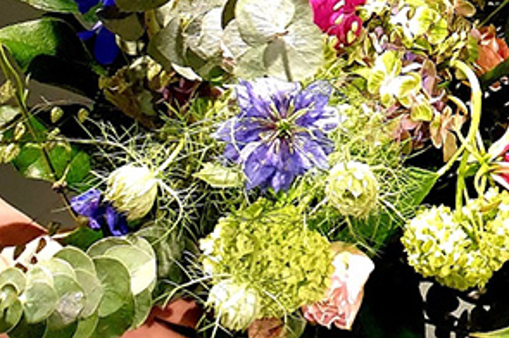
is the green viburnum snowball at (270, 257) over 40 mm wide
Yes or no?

yes

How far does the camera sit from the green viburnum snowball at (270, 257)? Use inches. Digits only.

36.2

